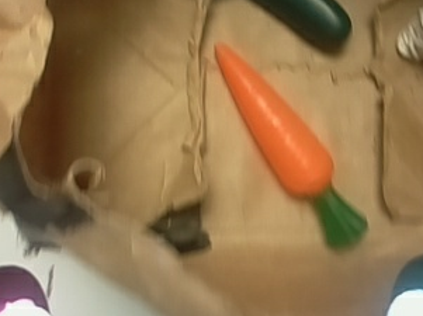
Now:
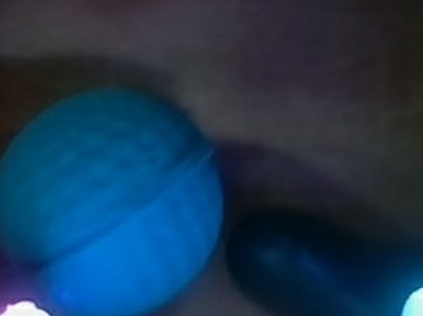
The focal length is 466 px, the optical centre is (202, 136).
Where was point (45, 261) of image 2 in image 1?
out of view
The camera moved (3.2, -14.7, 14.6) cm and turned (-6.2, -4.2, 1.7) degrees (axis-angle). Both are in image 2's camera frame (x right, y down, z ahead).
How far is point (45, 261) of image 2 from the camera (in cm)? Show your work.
Match in image 1: out of view, so can't triangulate
Depth by eye ≈ 8.9 cm
